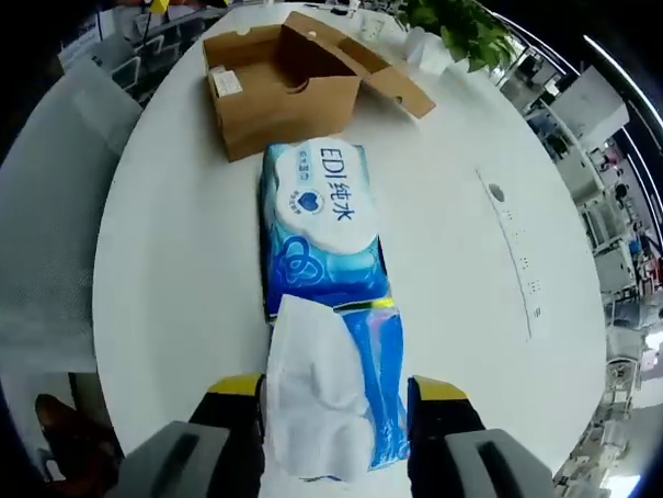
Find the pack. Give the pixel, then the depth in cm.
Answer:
(322, 234), 15.1 cm

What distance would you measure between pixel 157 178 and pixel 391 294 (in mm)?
306

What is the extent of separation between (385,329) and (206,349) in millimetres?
152

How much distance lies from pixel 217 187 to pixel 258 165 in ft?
0.17

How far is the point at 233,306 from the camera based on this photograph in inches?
7.37

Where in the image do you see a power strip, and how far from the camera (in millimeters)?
(515,256), 276 millimeters

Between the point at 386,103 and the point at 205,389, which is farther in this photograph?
the point at 386,103

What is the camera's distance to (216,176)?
0.758ft

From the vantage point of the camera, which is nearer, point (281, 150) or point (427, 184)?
point (281, 150)

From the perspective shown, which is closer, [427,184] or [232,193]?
[232,193]

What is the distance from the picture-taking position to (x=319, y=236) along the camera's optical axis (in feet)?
0.49

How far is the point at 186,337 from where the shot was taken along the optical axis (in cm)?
16.8

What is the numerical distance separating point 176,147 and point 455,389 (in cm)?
36.7

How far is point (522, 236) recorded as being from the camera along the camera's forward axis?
29.7 centimetres

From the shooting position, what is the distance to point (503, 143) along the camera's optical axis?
0.41 metres

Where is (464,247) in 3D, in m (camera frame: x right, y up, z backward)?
(0.166, 0.005, -0.257)

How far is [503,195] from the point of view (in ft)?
1.05

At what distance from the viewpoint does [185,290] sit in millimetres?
183

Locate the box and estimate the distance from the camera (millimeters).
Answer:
[281,92], 185 millimeters

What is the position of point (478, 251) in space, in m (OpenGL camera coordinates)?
(0.192, 0.000, -0.260)
